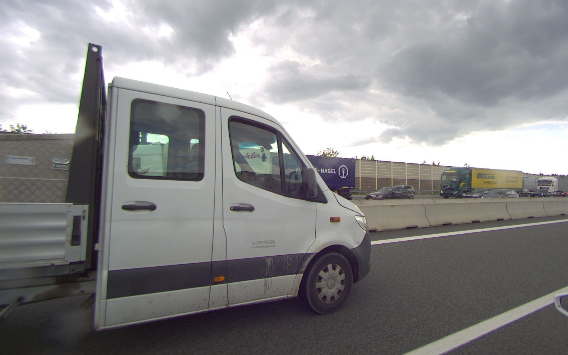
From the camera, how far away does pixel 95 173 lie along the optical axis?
7.28 ft

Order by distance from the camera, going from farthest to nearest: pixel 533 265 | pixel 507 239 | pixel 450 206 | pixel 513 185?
pixel 513 185, pixel 450 206, pixel 507 239, pixel 533 265

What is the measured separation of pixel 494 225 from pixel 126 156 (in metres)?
12.0

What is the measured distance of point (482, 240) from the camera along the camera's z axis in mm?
7758

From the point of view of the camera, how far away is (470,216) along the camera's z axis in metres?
11.9

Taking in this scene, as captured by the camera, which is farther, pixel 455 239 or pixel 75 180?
pixel 455 239

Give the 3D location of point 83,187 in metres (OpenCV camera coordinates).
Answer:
(-1.52, 0.05, 2.18)

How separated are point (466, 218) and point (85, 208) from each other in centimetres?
1306

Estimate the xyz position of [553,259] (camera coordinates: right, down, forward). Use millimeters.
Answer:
(5462, 1558, 5961)

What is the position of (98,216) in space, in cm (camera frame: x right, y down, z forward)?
(-143, 27, 222)

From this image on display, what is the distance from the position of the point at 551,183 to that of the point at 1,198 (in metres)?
81.8

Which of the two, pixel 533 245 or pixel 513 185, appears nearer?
pixel 533 245

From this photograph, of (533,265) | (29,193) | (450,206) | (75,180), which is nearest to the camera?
(29,193)

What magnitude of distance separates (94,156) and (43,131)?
0.34 metres

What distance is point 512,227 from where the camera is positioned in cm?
1000

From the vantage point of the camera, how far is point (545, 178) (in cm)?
6062

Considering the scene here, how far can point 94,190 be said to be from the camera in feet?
7.29

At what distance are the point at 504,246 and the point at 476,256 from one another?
1709 millimetres

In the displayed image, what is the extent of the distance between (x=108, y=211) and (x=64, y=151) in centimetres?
52

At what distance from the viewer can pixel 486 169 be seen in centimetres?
3945

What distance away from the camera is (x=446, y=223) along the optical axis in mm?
10745

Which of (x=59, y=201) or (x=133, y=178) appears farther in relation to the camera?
(x=133, y=178)

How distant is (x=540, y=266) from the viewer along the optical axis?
5366mm
